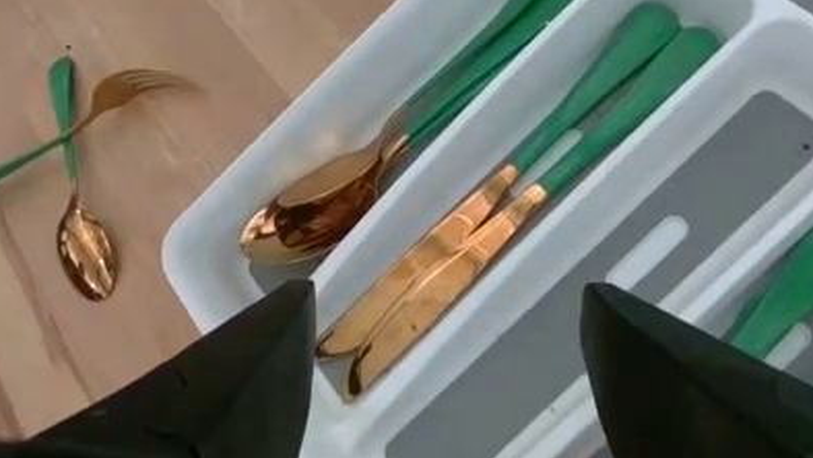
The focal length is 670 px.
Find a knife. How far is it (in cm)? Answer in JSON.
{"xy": [442, 285], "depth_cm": 30.4}
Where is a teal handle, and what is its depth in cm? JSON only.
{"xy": [696, 44], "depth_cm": 29.0}
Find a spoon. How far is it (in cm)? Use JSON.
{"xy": [85, 248], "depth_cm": 38.6}
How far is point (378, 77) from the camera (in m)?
0.319
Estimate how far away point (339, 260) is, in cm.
30.2
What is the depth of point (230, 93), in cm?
38.5
